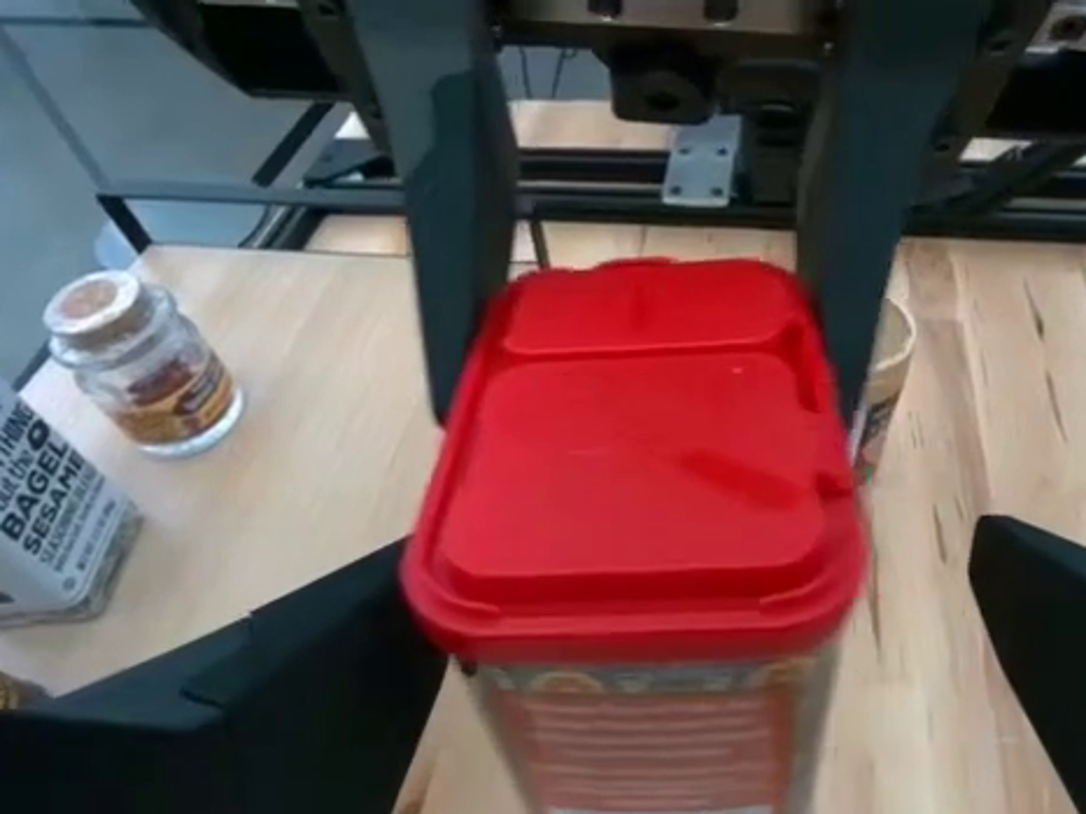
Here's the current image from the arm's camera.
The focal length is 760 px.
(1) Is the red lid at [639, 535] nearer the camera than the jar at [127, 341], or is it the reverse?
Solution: the red lid
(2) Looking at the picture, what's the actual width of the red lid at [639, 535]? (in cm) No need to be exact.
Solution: 4 cm
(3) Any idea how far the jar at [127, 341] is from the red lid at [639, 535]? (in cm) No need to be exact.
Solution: 24 cm
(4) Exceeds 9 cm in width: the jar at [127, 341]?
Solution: no
